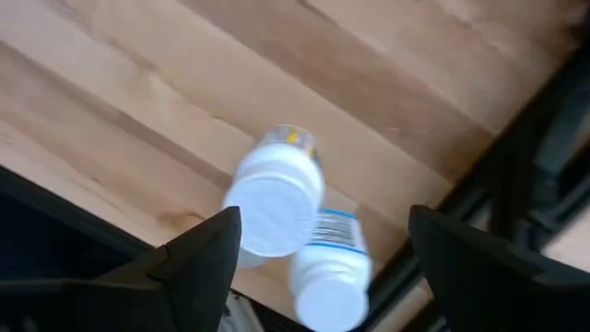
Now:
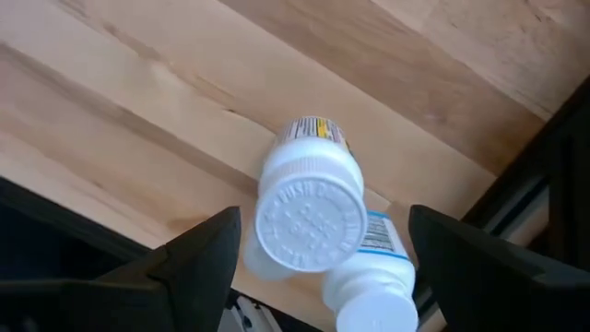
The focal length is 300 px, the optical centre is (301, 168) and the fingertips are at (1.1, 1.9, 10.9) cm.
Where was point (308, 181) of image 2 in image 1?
[269, 180]
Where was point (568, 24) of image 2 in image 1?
[512, 53]
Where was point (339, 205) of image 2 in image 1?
[293, 200]
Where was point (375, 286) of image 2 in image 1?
[330, 273]
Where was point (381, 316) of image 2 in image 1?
[333, 299]
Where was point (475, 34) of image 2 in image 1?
[433, 60]
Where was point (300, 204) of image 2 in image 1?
[262, 199]
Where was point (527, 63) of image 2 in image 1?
[479, 85]
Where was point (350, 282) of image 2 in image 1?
[311, 271]
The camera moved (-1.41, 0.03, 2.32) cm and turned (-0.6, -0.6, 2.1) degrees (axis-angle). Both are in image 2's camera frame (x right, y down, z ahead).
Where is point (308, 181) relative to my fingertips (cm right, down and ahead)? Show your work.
Match in image 1: (269, 180)
Lens distortion: small
Without the rotation = (269, 180) rotated by (0.6, 0.6, -2.1) degrees = (273, 178)
Disparity in x = 273 - 308 = -35 px
Pixels from centre = 273 - 301 = -28 px
Depth = (focal length * move right - pixels from centre * move ahead) / disparity = (300 * (-1.41) - (-28) * 2.32) / (-35) = (-423 - (-64.96)) / (-35) = -358.04 / (-35) = 10.2 cm
Right of the camera = (x - centre x) * depth / focal length = (308 - 301) * 10.2 / 300 = 0.2 cm
Down from the camera = (y - centre y) * depth / focal length = (181 - 168) * 10.2 / 300 = 0.4 cm
From the fingertips = (right, down, depth) - fingertips = (0.2, 0.4, 10.2) - (1.1, 1.9, 10.9) = (-0.9, -1.5, -0.7) cm
If I closed now, would that point be between the fingertips? maybe
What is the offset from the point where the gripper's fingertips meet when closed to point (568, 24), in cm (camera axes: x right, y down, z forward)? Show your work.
Match in image 1: (512, 53)
Lens distortion: small
Without the rotation = (512, 53) rotated by (0.6, 0.6, -2.1) degrees = (513, 41)
Disparity in x = 513 - 568 = -55 px
Pixels from centre = 513 - 301 = 212 px
Depth = (focal length * move right - pixels from centre * move ahead) / disparity = (300 * (-1.41) - 212 * 2.32) / (-55) = (-423 - 491.84) / (-55) = -914.84 / (-55) = 16.6 cm
Right of the camera = (x - centre x) * depth / focal length = (568 - 301) * 16.6 / 300 = 14.8 cm
Down from the camera = (y - centre y) * depth / focal length = (24 - 168) * 16.6 / 300 = -8.0 cm
From the fingertips = (right, down, depth) - fingertips = (14.8, -8.0, 16.6) - (1.1, 1.9, 10.9) = (13.7, -9.9, 5.7) cm
If I closed now, would that point be between the fingertips? no
